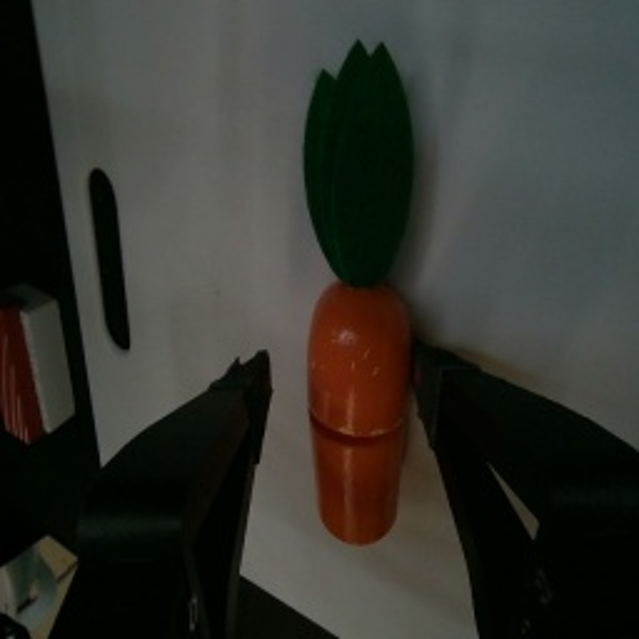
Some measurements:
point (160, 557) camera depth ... 0.07 metres
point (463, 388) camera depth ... 0.10 metres
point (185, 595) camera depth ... 0.07 metres
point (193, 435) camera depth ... 0.09 metres
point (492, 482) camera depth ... 0.11 metres
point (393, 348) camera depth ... 0.14 metres
